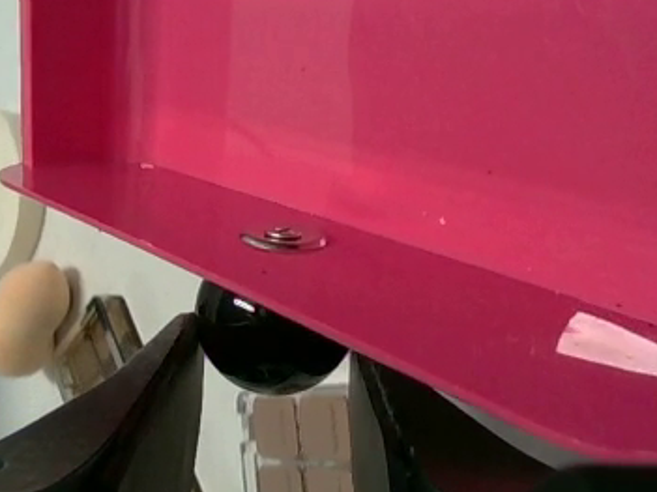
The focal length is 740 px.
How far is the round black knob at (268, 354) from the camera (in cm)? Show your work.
Actual span ≈ 2.5 cm
Endpoints: (198, 319), (320, 381)
Apparent span = √((320 - 198)² + (381 - 319)²) = 137 px
Depth = focal length × actual span / apparent span = 740 × 2.5 / 137 = 13.5 cm
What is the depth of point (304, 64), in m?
0.149
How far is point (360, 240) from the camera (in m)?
0.135
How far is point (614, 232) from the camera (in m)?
0.108
